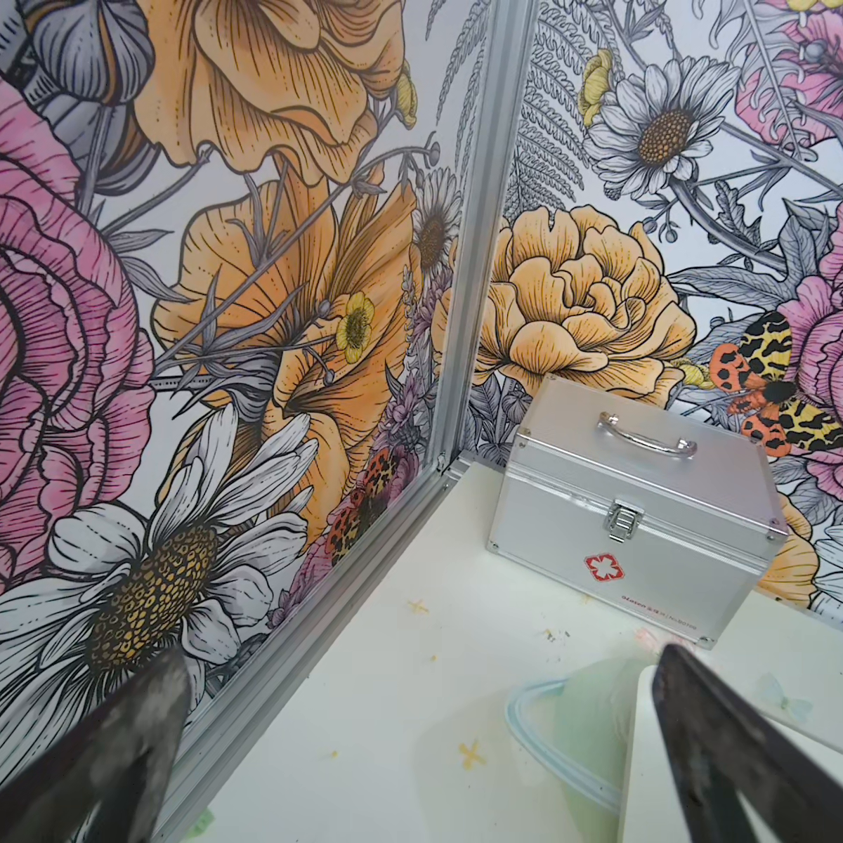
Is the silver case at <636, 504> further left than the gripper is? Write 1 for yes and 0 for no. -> 0
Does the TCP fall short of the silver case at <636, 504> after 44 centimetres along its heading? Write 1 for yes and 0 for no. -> 0
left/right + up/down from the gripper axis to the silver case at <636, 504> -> right: 20.3 centimetres, then down: 19.7 centimetres
